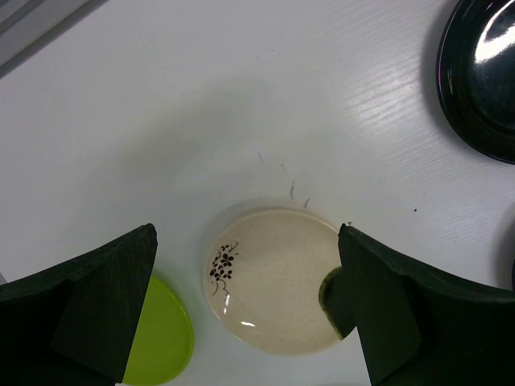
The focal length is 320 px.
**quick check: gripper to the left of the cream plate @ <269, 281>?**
yes

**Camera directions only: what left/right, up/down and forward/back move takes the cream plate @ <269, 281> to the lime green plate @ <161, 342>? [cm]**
left 11.7 cm, down 7.6 cm, forward 3.5 cm

